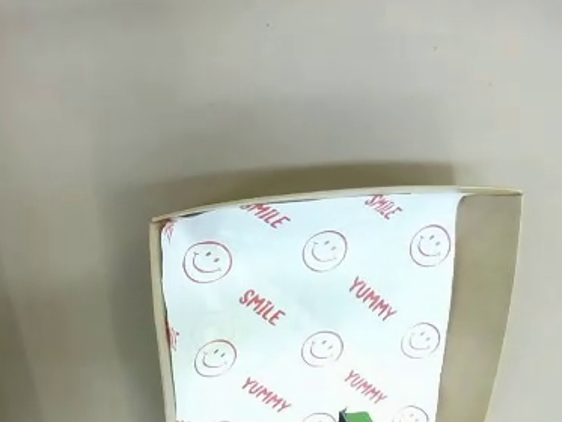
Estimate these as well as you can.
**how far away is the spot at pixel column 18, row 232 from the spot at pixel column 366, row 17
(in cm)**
15.3

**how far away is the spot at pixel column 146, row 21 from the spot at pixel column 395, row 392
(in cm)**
18.5

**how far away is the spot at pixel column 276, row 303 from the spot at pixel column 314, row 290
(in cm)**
1.5

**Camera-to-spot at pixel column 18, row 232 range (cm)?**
18.8

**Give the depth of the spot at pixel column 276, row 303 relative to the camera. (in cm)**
20.3

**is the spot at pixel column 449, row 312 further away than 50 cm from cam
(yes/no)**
no

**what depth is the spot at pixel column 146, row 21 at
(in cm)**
17.9

